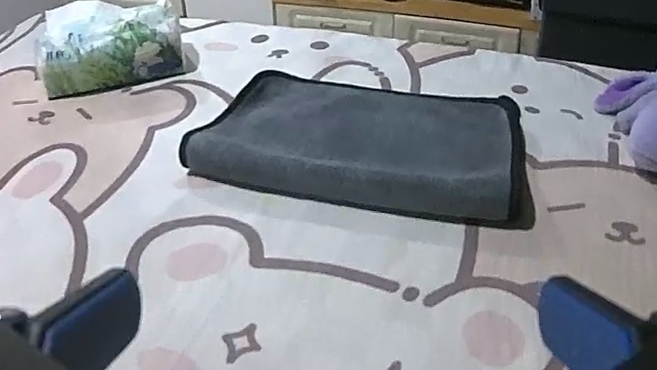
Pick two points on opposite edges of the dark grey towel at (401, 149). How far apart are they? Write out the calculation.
True size ≈ 30.5 cm
Edge pixels: (200, 128), (523, 163)
Size in pixels = √((523 - 200)² + (163 - 128)²) = 325 px
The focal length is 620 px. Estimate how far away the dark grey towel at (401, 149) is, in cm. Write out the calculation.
Depth = focal length × true size / size in pixels = 620 × 30.5 / 325 = 58.2 cm
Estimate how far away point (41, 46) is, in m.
0.671
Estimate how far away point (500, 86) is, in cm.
69.6
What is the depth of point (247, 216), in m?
0.510
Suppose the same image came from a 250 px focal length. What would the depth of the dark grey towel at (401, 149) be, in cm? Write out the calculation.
Depth = focal length × true size / size in pixels = 250 × 30.5 / 325 = 23.5 cm
